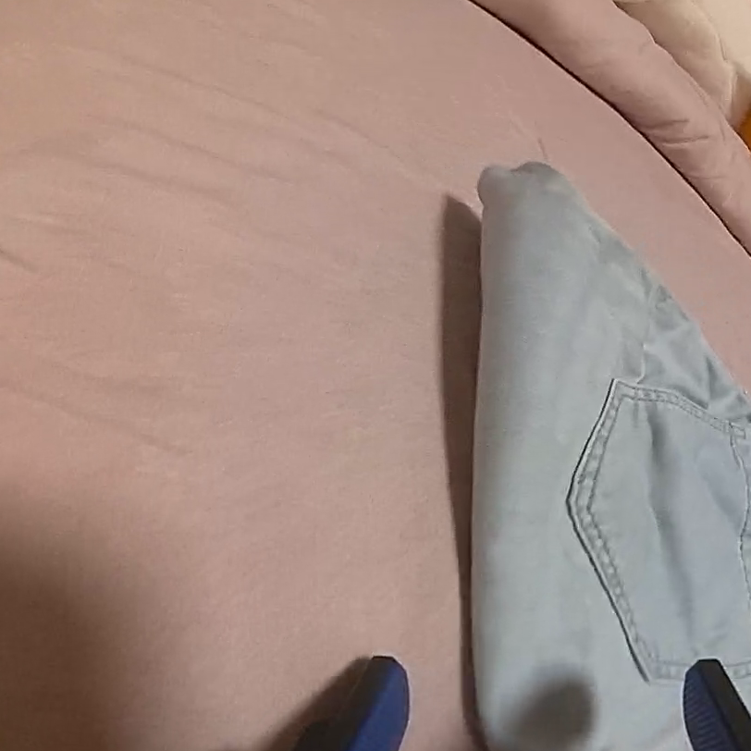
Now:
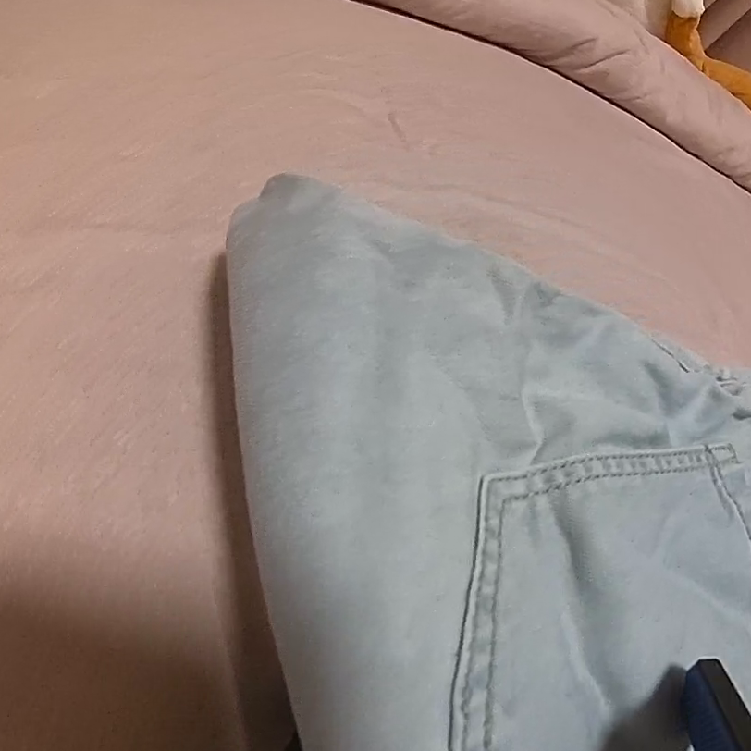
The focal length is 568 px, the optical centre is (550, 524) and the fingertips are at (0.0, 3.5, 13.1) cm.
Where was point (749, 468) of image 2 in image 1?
out of view
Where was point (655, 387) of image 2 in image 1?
[707, 376]
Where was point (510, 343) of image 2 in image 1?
[644, 313]
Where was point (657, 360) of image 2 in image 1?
[712, 359]
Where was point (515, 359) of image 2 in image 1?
[645, 324]
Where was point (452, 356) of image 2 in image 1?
[616, 309]
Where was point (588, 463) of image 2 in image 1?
[668, 395]
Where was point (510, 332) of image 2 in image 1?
[645, 307]
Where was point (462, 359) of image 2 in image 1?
[621, 312]
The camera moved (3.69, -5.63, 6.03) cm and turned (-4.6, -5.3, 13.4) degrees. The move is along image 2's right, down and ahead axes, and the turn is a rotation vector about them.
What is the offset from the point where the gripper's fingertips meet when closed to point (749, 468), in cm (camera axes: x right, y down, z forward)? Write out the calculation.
Match in image 1: out of view, so can't triangulate
Depth ~ 16.2 cm
Right of the camera ~ 5.9 cm
Down from the camera ~ -1.7 cm
From the fingertips = (right, down, depth) - fingertips = (5.9, -1.7, 16.2) - (0.0, 3.5, 13.1) = (5.9, -5.2, 3.1) cm
Between the fingers? no
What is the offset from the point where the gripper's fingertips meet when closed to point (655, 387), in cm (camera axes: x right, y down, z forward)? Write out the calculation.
Match in image 1: (707, 376)
Lens distortion: too large to triangulate
Depth ~ 15.1 cm
Right of the camera ~ 2.9 cm
Down from the camera ~ -3.8 cm
From the fingertips = (right, down, depth) - fingertips = (2.9, -3.8, 15.1) - (0.0, 3.5, 13.1) = (2.9, -7.3, 2.0) cm
Between the fingers? no
